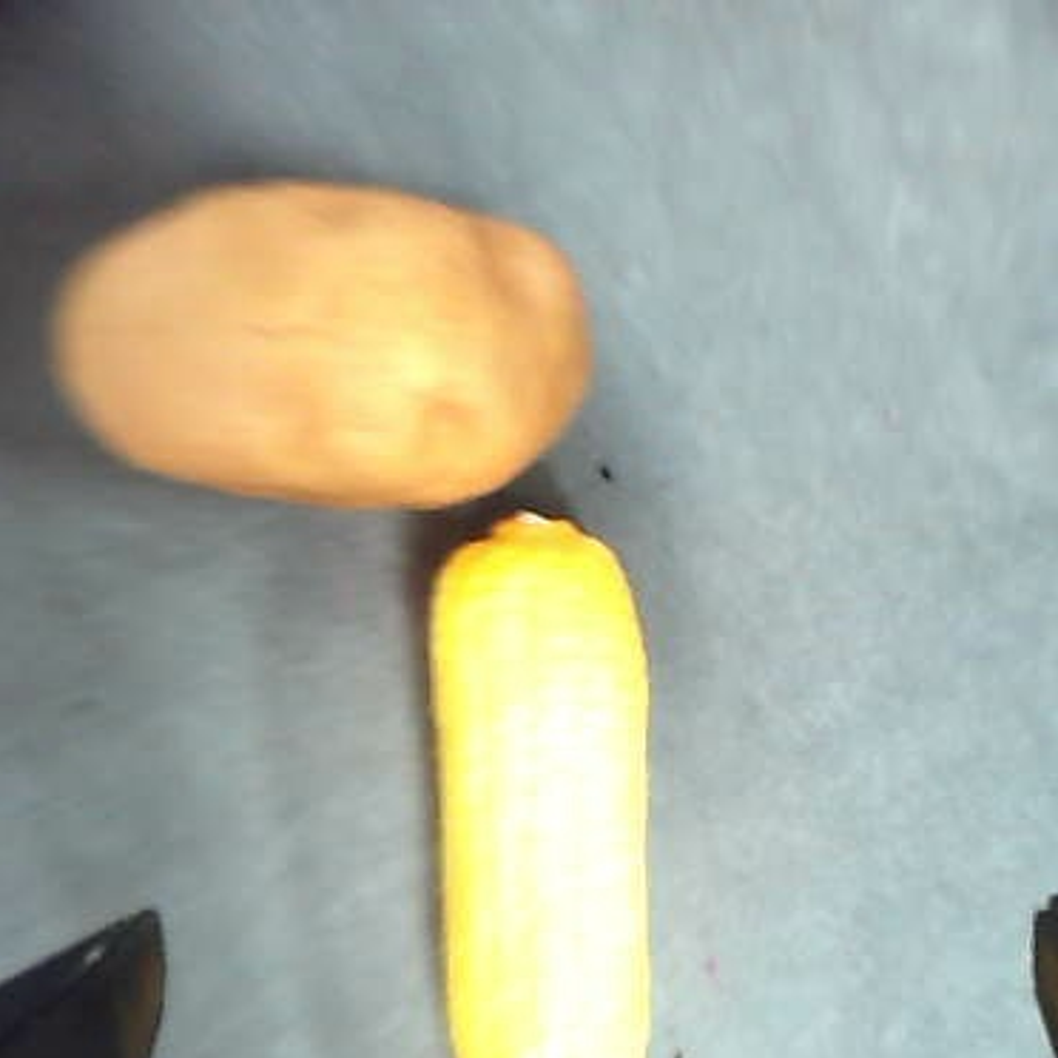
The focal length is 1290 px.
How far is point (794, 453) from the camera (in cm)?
29.9
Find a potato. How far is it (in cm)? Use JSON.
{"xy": [322, 342], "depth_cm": 22.0}
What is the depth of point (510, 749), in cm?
23.9
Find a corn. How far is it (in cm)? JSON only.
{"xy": [541, 857], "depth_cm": 23.9}
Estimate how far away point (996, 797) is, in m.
0.30
